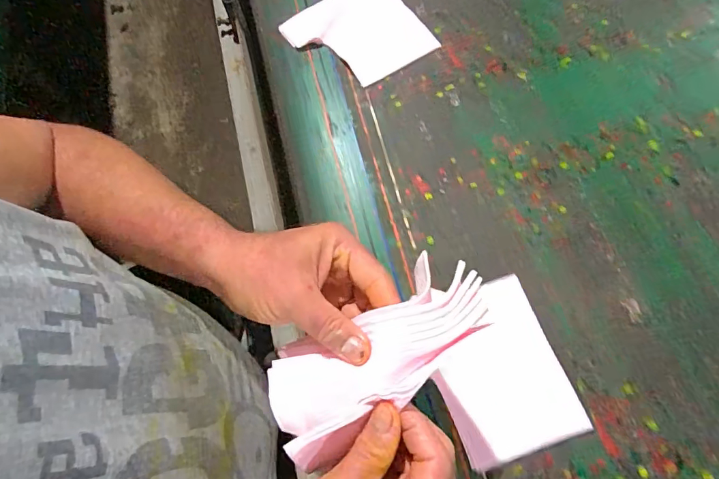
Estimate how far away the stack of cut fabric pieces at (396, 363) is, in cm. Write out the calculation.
Opposite edges: (283, 447), (481, 282)
Real span ≈ 16.8 cm
Apparent span = sqrt((481 - 283)^2 + (447 - 282)^2) = 258 px
Focal length ≈ 430 px
Depth = focal length * real span / apparent span = 430 * 16.8 / 258 = 28.0 cm
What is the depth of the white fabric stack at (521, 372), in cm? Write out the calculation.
Opposite edges: (484, 284), (554, 445)
Real span ≈ 18.3 cm
Apparent span = sqrt((554 - 484)^2 + (445 - 284)^2) = 176 px
Depth = focal length * real span / apparent span = 430 * 18.3 / 176 = 44.7 cm
